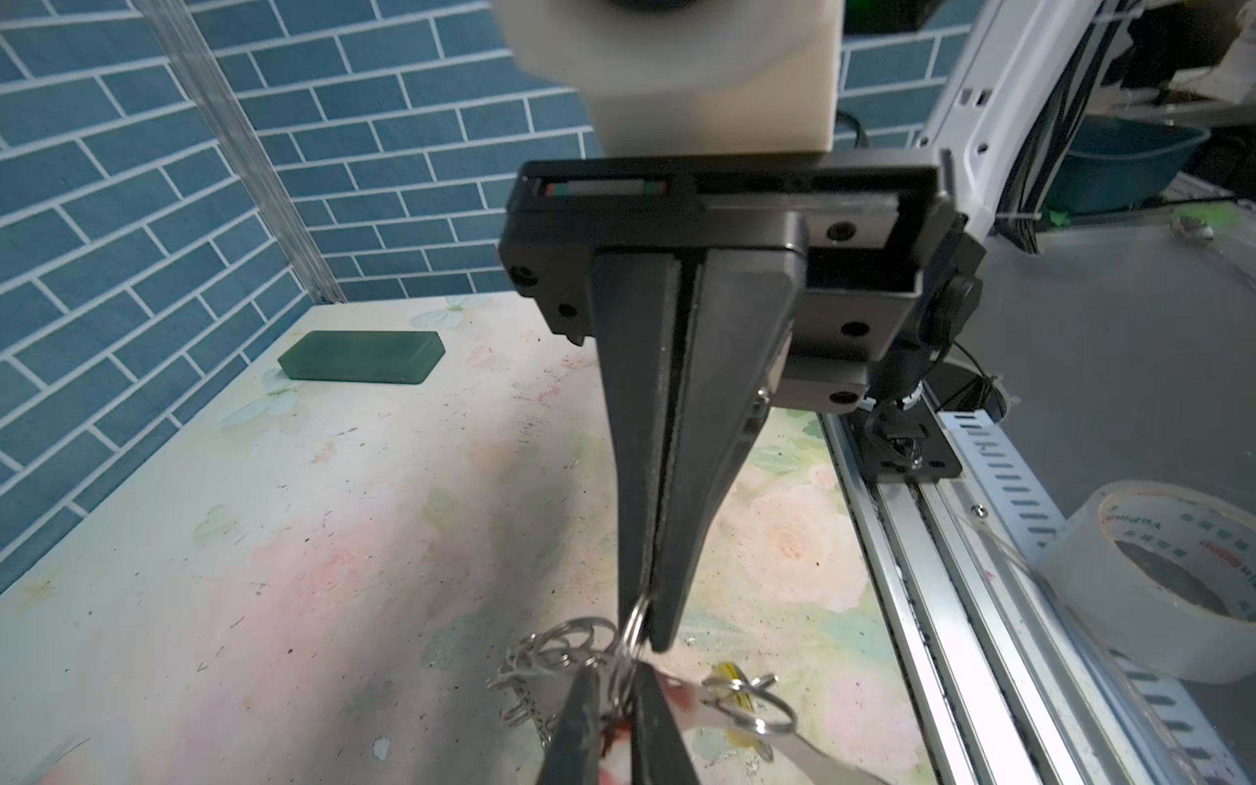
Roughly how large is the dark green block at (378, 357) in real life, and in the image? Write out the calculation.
Physical size ≈ 20.8 cm
Endpoints: (280, 357), (441, 357)
Apparent size = 441 - 280 = 161 px
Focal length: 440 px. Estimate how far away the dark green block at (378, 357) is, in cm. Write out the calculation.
Distance from the camera = focal length × physical size / apparent size = 440 × 20.8 / 161 = 56.8 cm
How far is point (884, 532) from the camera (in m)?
0.32
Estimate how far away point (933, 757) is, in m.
0.23
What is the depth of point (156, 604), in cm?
35.6
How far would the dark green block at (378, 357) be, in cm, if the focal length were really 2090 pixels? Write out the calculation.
Distance from the camera = focal length × physical size / apparent size = 2090 × 20.8 / 161 = 270.0 cm
